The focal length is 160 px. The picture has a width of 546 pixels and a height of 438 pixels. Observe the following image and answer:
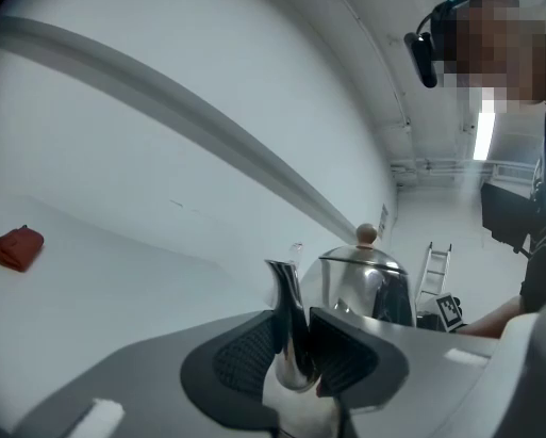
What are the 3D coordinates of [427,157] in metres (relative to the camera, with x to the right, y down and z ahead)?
(2.651, -1.185, 2.013)

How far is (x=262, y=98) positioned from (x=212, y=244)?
0.924 metres

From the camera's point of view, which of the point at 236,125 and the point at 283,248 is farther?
the point at 283,248

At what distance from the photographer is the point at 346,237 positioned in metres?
1.845

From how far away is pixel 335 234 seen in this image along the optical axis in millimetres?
1698

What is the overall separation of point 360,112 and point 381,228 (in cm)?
179.4

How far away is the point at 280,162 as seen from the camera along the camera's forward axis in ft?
3.403

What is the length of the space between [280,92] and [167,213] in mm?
1016

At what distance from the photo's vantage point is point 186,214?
837mm

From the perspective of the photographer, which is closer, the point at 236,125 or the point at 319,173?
the point at 236,125

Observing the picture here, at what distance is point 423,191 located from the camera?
248.9cm

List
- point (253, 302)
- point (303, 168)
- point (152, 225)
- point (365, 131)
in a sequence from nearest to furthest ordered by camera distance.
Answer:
point (253, 302) < point (152, 225) < point (303, 168) < point (365, 131)

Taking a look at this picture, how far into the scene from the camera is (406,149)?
1.986 m

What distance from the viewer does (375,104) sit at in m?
1.667

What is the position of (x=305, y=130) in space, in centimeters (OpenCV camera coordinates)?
(22.9, -66.3, 111.5)

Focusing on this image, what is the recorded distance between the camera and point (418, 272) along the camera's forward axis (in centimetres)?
204.4

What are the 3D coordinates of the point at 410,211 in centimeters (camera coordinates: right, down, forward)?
(275.2, -21.5, 257.2)

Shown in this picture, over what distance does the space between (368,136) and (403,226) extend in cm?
197.5

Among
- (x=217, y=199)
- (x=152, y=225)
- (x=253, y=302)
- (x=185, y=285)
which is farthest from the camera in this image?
(x=217, y=199)

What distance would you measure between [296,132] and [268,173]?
34.4 centimetres

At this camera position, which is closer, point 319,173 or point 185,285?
point 185,285

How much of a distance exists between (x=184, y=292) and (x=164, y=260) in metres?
0.287

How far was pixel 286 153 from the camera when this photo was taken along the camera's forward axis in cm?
102.0
